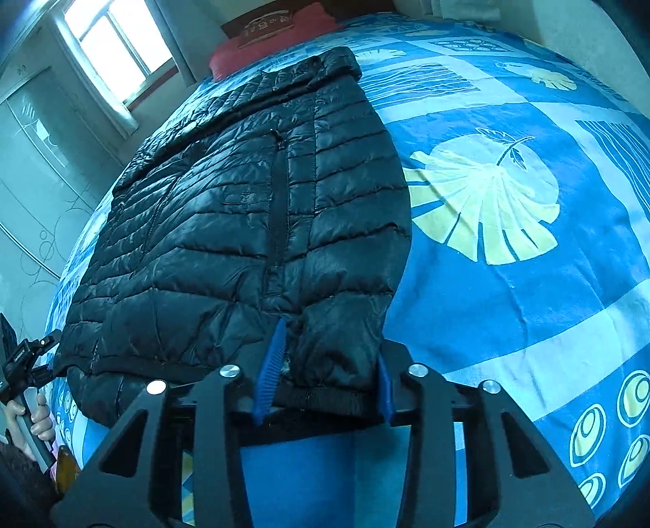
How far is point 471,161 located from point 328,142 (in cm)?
11.8

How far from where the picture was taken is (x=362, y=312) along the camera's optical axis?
4.02 inches

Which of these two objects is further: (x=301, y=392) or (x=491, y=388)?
(x=301, y=392)

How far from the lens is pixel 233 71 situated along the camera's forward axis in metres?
1.031

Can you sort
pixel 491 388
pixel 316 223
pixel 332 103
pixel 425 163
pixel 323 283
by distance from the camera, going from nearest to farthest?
pixel 491 388, pixel 323 283, pixel 316 223, pixel 425 163, pixel 332 103

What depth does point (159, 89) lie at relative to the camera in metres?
1.361

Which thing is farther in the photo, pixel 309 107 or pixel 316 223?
pixel 309 107

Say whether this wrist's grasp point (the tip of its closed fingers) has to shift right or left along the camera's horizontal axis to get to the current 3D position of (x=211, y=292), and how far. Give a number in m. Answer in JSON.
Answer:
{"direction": "left", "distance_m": 0.069}

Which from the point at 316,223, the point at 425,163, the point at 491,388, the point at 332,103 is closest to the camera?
the point at 491,388

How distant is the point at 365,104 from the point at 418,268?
0.181 meters

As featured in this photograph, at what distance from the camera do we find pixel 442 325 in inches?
4.32

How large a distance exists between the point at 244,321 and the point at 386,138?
161 mm

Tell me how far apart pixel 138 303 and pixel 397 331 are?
0.174m

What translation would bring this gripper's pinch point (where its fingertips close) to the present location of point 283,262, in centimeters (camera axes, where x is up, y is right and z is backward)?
(3.6, -2.6, -1.6)

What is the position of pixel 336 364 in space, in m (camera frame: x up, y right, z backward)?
(-0.041, 0.004, -0.094)

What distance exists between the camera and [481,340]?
0.321ft

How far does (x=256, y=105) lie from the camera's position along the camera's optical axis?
0.310 meters

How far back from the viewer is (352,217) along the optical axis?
139 mm

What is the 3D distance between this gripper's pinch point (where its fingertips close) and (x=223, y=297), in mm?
62

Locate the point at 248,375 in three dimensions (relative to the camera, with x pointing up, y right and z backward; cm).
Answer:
(-3.7, -2.5, -7.4)

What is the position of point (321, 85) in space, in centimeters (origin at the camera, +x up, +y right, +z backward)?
(24.6, -0.6, -28.6)

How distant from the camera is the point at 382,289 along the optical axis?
10.9cm

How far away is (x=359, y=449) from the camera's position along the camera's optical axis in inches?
3.56

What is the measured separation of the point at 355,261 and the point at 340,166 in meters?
0.084

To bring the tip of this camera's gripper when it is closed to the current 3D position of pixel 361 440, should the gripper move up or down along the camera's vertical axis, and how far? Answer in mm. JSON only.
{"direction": "down", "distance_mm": 46}

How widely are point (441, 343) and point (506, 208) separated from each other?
9.9cm
